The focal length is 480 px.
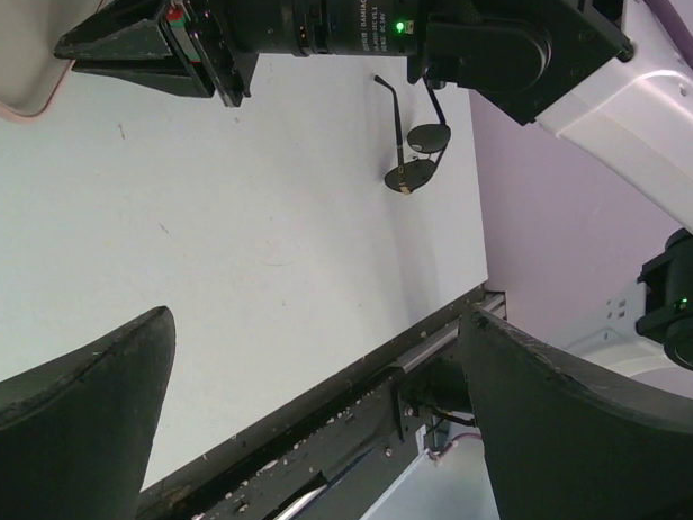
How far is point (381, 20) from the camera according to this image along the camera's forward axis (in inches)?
9.57

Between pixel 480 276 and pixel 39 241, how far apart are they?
2.229 feet

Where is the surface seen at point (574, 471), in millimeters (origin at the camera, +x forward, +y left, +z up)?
(84, -39, -36)

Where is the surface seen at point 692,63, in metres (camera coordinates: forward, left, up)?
(0.249, -0.172, 0.098)

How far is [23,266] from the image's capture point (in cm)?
25.9

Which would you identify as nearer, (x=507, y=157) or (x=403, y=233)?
(x=403, y=233)

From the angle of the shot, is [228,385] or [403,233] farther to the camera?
[403,233]

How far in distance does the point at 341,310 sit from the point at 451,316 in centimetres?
28.1

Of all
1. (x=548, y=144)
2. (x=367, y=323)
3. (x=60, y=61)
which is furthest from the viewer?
(x=548, y=144)

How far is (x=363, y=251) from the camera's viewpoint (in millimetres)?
536

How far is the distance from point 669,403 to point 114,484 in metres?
0.108

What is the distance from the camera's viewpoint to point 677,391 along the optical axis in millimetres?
734

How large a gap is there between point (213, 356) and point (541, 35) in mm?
296

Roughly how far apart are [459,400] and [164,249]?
16.82 inches

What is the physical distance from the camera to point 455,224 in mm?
737

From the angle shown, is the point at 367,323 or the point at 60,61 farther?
the point at 367,323

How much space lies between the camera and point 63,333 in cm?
27.6

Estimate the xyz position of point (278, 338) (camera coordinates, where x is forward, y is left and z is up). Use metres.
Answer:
(0.425, 0.061, -0.069)

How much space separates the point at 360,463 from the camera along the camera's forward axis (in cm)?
51.5

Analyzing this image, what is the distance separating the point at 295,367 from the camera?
442 millimetres

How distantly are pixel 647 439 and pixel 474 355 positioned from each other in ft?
0.230

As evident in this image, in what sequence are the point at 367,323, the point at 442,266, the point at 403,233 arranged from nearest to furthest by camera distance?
1. the point at 367,323
2. the point at 403,233
3. the point at 442,266

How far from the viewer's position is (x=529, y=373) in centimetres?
10.1
